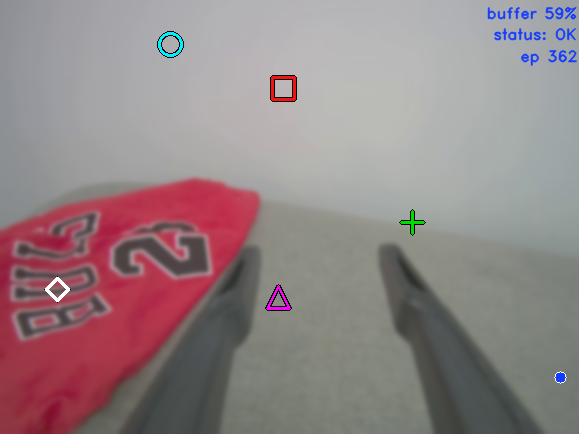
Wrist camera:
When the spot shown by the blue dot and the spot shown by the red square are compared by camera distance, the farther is the spot shown by the red square.
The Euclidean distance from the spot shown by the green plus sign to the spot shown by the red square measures 35.6 centimetres.
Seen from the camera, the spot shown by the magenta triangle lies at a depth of 28.7 centimetres.
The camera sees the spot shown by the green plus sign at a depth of 58.9 centimetres.
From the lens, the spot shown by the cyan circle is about 45.9 centimetres away.
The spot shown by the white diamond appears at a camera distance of 26.6 centimetres.
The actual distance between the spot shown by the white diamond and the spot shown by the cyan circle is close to 37.6 centimetres.
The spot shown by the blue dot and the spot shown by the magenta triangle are 26.6 centimetres apart.
